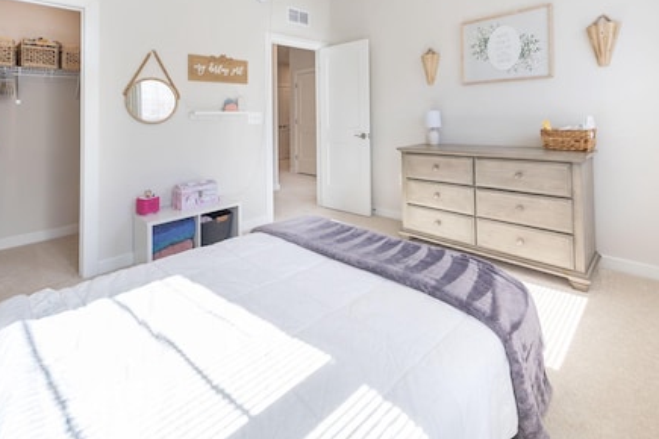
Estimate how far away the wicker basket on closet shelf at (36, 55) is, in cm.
327.5
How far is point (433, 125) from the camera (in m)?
3.559
